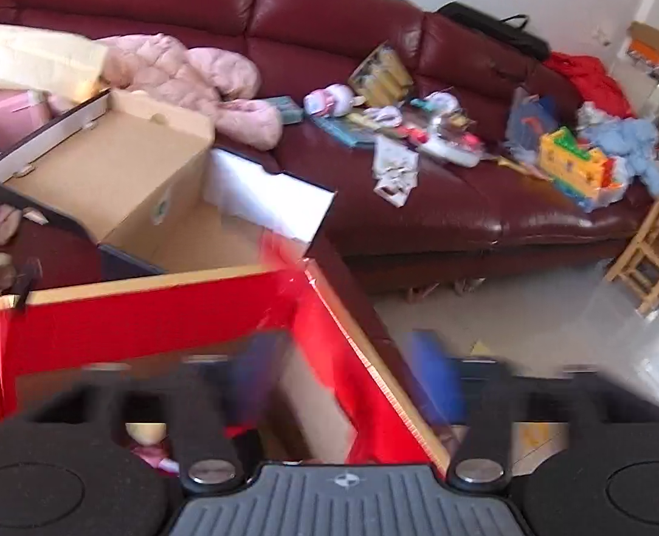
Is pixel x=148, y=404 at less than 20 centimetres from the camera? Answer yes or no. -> Yes
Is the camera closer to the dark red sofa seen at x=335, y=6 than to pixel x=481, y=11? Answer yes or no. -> Yes
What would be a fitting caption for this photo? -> Open boxes by a toy-strewn leather sofa
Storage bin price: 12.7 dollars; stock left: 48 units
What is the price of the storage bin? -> 12.7 dollars
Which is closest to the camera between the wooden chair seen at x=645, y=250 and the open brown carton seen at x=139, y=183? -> The open brown carton
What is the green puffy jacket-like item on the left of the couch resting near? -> It's pink, not green, and it's near an open cardboard box.
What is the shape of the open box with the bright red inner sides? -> It is rectangular, with straight sides and an open top.
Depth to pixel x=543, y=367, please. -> 153.0 centimetres
